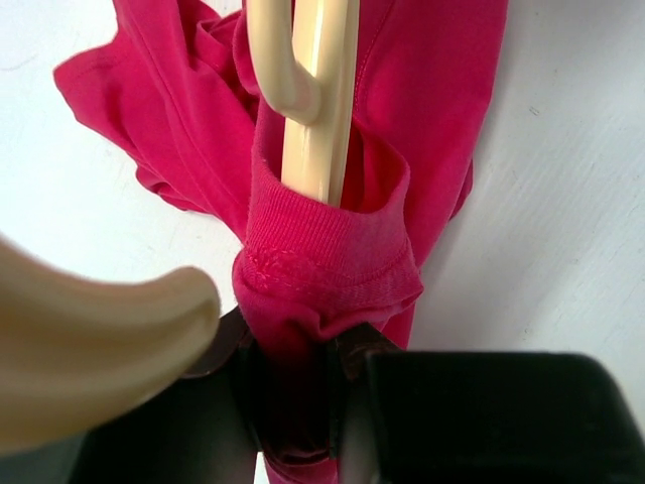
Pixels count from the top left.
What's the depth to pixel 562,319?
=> 10.2 in.
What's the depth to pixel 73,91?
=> 11.2 in.
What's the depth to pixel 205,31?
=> 9.9 in.
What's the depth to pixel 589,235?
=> 9.8 in.
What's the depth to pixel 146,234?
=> 12.7 in.
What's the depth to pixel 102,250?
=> 13.2 in.
